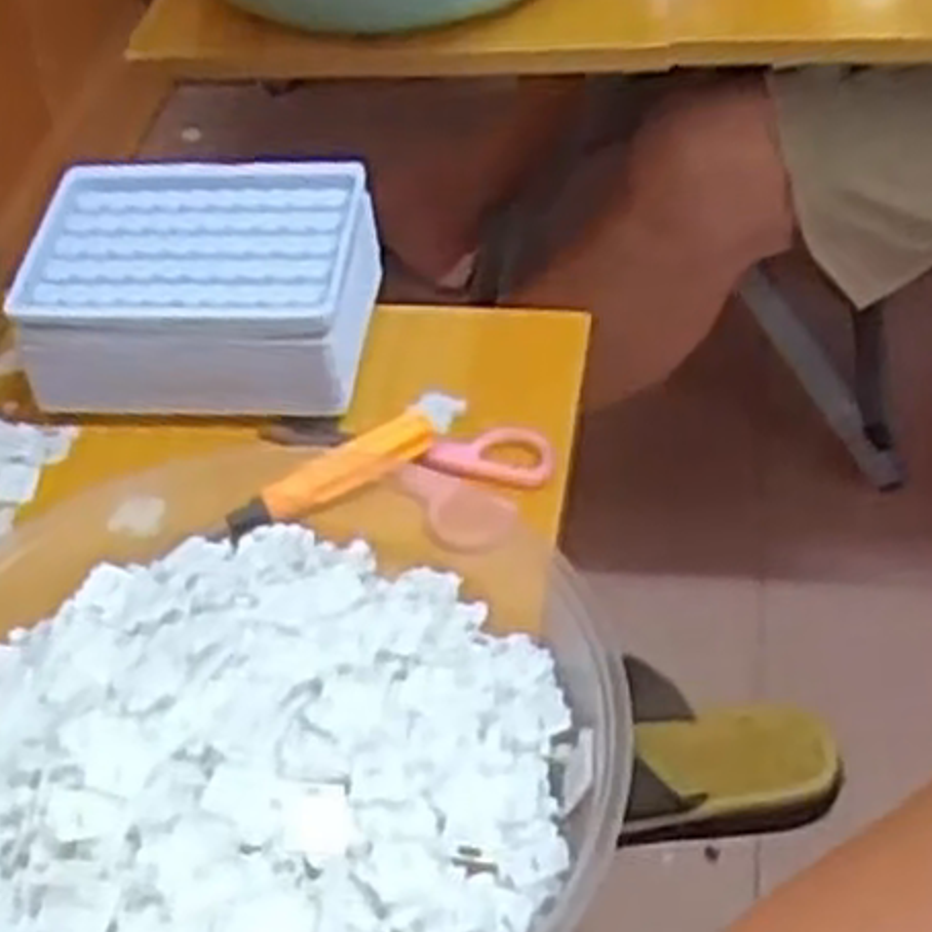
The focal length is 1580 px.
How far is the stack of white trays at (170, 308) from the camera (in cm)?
64.6
